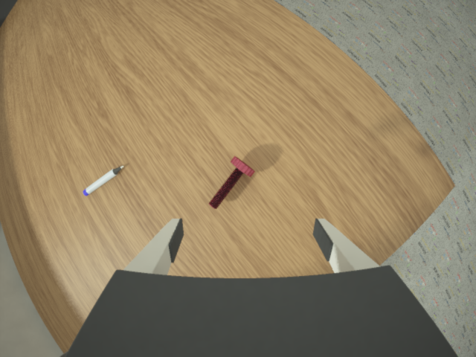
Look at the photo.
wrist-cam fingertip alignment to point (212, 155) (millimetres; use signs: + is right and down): [-38, -20]
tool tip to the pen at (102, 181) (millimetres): 267
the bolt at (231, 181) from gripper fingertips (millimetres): 105
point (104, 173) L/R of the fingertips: left
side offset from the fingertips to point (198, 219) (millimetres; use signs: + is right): -55
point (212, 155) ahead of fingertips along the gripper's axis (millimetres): 139
